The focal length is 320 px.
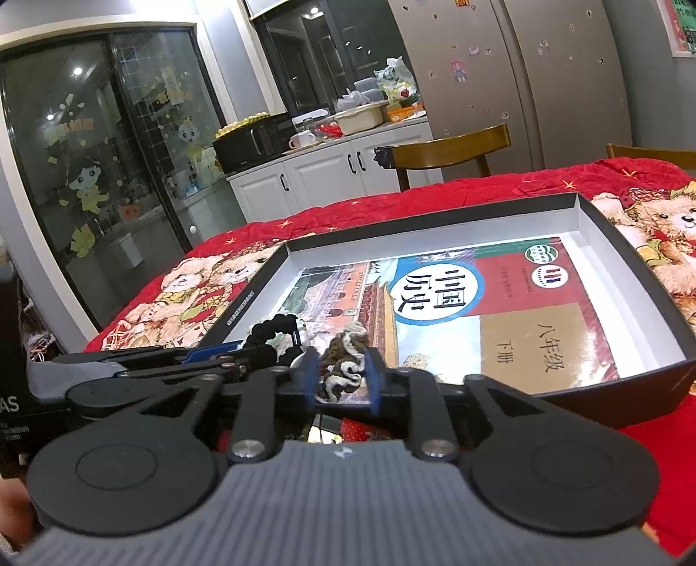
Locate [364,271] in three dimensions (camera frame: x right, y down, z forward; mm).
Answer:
(20, -5, 313)

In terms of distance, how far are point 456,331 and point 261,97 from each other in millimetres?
2358

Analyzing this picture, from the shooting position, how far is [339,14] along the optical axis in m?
1.62

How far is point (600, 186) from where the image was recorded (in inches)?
12.18

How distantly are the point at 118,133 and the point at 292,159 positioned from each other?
1.08m

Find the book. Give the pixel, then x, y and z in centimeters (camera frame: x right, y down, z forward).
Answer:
(500, 314), at (10.8, 2.6, 20.5)

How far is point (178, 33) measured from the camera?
1.66 m

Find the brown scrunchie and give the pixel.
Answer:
(344, 362)

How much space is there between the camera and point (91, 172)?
123.3cm

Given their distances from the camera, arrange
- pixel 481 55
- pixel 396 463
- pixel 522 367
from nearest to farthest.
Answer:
pixel 396 463, pixel 522 367, pixel 481 55

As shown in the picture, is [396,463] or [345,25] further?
[345,25]

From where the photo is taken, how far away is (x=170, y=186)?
5.740 feet

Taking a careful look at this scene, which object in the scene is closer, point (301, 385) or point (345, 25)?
point (301, 385)

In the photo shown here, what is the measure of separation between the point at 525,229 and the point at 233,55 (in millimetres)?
2476

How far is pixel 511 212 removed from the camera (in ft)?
0.90

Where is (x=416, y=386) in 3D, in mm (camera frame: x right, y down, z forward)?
(20, 30, 85)

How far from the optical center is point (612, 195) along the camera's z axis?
27.7cm

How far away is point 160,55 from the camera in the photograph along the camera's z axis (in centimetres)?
156.1

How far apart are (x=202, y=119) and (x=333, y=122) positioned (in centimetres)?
97.1
